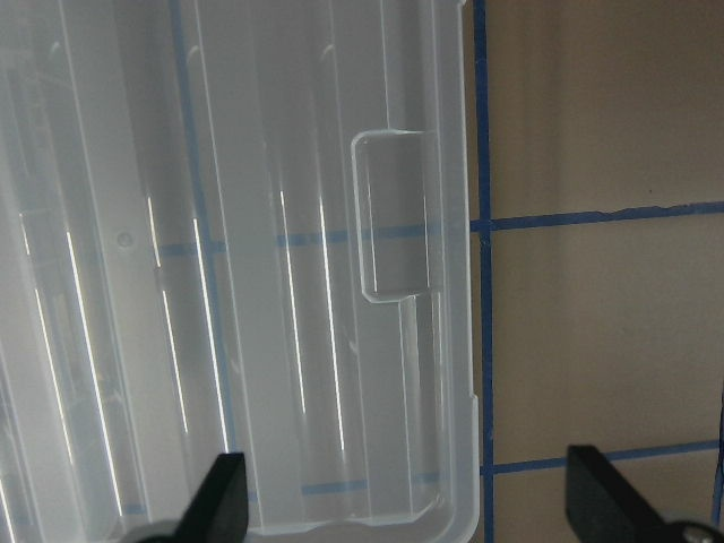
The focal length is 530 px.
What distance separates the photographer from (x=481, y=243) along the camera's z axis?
1.518 feet

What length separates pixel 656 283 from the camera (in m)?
0.483

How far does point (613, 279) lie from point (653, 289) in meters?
0.040

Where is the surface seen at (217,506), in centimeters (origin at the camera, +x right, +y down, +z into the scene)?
(-3.3, 5.2, 11.7)

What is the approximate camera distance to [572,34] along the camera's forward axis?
0.431m

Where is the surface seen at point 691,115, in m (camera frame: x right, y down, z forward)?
(0.283, -0.135, 0.453)

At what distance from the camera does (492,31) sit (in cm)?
42.6

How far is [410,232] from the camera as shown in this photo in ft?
1.300

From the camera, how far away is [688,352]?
500mm

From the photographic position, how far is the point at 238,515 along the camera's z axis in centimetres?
13.6

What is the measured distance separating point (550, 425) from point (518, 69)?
0.327 m

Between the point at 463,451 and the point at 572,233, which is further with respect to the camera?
the point at 572,233

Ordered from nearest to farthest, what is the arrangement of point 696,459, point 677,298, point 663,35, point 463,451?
point 463,451
point 663,35
point 677,298
point 696,459

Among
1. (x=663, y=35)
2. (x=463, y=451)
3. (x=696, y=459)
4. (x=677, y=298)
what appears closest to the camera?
(x=463, y=451)

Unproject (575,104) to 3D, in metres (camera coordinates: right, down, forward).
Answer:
(0.177, -0.141, 0.443)

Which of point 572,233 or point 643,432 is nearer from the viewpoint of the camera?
point 572,233

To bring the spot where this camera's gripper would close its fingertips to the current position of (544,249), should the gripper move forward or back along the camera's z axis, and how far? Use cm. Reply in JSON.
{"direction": "forward", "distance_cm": 30.8}

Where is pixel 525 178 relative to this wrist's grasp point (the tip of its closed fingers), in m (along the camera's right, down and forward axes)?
(0.127, -0.138, 0.293)

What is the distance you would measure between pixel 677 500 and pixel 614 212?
31.2cm

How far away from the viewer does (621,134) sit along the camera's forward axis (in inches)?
17.76

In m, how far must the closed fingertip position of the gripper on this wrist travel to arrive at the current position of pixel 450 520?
0.189

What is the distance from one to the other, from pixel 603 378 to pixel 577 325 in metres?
0.062

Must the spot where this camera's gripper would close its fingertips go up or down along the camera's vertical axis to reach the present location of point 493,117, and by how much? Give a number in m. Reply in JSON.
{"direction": "up", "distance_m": 0.187}

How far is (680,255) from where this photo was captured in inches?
18.85

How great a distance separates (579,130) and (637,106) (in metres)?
0.053

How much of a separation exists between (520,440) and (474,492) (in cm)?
21.1

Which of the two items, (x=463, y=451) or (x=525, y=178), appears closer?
(x=463, y=451)
